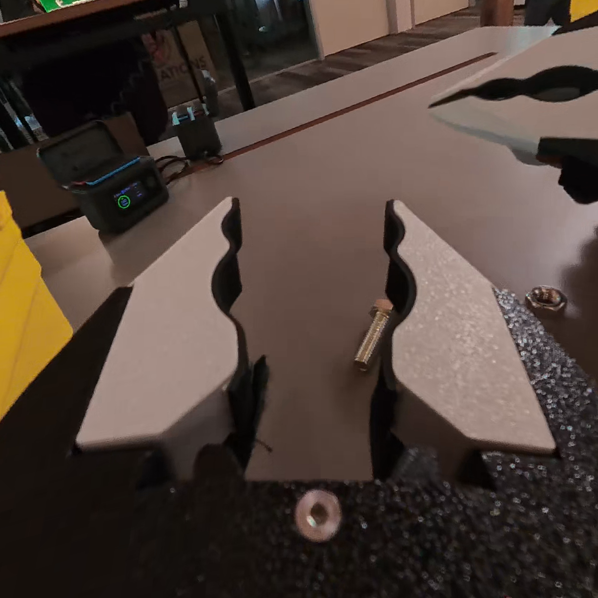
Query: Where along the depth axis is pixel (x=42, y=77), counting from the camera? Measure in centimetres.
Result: 154.3 cm from the camera.
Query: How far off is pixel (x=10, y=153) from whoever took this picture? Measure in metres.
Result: It's about 0.486 m away.
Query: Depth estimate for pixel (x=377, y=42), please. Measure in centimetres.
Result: It's roughly 385.2 cm from the lens.
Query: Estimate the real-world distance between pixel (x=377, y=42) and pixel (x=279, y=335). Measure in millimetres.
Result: Best guess: 4661 mm.
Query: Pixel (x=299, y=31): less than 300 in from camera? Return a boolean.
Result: True
